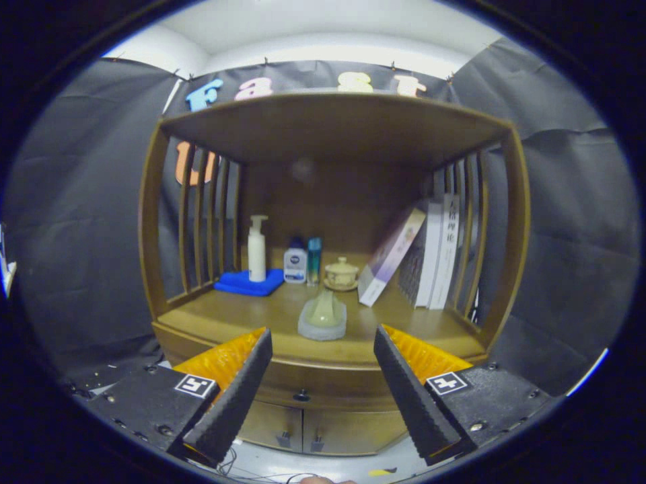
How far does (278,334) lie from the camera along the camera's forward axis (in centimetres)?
29.9

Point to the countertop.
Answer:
[260, 323]

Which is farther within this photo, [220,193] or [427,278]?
[220,193]

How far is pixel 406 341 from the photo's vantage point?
0.113 metres

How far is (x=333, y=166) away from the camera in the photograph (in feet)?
1.778

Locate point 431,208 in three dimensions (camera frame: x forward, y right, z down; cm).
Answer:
(37.4, 20.8, -7.4)

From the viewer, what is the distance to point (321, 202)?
55.9 centimetres

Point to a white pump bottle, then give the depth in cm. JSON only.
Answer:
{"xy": [257, 248], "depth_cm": 52.2}

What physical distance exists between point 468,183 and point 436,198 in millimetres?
81

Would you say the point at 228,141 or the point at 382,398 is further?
the point at 228,141

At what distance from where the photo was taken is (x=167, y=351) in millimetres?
257

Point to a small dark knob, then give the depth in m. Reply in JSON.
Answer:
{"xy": [301, 394], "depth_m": 0.233}

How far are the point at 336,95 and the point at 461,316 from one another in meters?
0.456

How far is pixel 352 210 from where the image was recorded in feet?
1.811

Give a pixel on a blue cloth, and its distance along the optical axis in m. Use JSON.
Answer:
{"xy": [247, 282], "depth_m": 0.459}

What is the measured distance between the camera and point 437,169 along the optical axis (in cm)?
47.4

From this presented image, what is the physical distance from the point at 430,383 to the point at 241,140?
48.1 cm

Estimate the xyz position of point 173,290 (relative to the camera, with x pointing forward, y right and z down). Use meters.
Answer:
(0.959, -0.828, 0.307)

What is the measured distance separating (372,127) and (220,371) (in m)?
0.397

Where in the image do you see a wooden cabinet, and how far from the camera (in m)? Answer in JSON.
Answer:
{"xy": [327, 202], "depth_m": 0.558}

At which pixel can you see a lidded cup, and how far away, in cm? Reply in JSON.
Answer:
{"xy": [342, 273], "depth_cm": 49.0}

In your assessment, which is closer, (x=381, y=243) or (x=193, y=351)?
(x=193, y=351)

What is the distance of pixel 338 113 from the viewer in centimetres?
27.0
